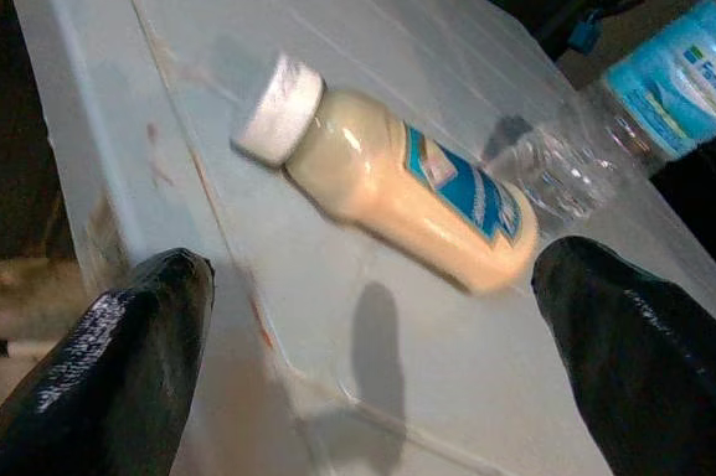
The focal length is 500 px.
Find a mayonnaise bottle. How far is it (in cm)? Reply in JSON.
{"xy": [395, 186], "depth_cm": 18.7}
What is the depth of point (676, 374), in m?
0.065
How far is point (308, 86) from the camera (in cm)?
18.0
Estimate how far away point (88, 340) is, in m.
0.065
